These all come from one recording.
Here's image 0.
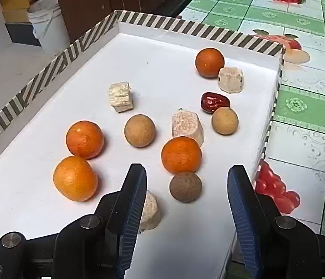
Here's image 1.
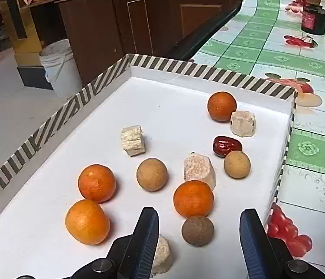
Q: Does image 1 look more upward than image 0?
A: yes
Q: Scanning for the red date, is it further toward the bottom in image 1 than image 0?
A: yes
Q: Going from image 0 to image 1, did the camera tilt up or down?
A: up
